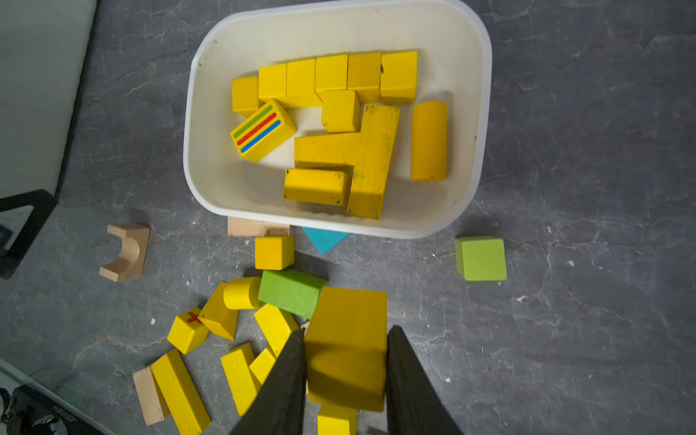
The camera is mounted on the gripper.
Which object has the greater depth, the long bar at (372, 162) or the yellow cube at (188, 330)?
The yellow cube.
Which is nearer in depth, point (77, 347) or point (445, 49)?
Point (445, 49).
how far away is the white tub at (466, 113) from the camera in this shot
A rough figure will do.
187 millimetres.
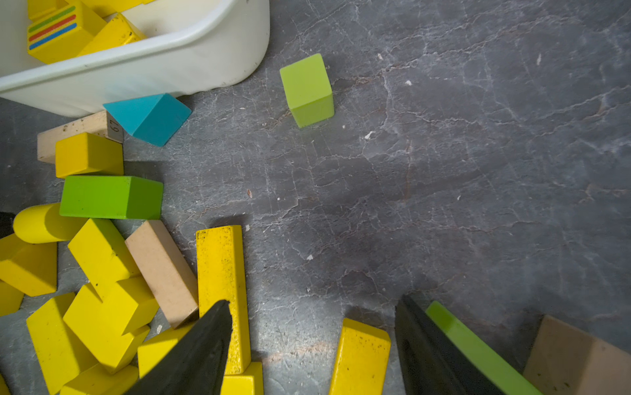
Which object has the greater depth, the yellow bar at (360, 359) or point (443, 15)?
Point (443, 15).
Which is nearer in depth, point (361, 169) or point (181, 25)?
Point (361, 169).
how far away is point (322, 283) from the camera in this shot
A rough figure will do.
158 millimetres.
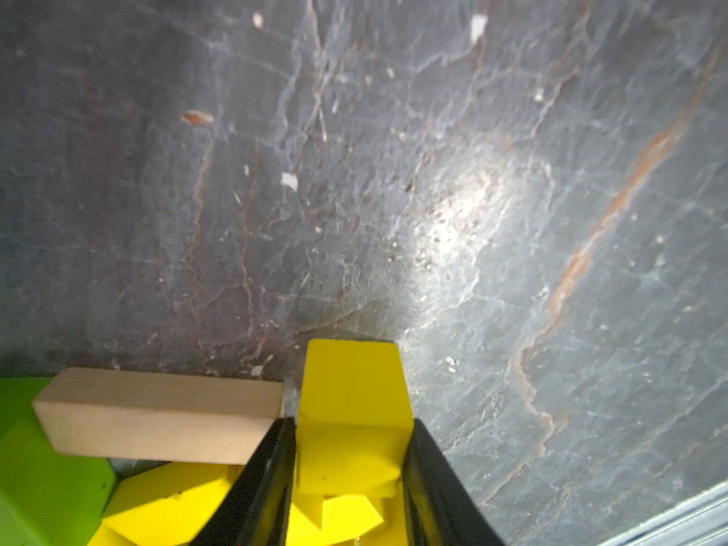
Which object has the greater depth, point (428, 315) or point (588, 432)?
Point (588, 432).
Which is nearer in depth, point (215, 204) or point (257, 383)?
Point (215, 204).
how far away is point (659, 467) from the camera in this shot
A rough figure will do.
146 millimetres.
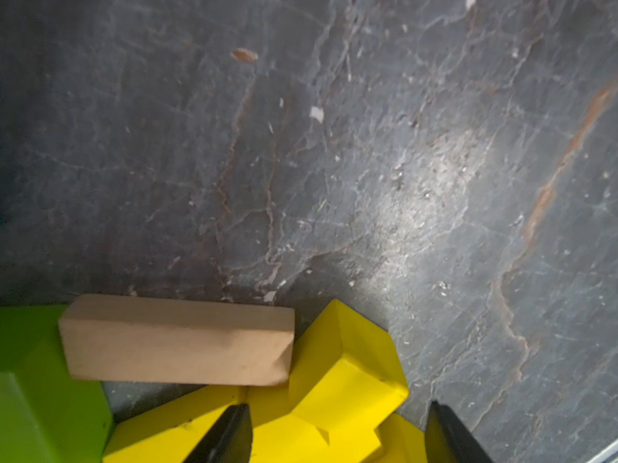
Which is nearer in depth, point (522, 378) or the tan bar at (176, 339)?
The tan bar at (176, 339).
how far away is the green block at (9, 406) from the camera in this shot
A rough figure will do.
100 millimetres.
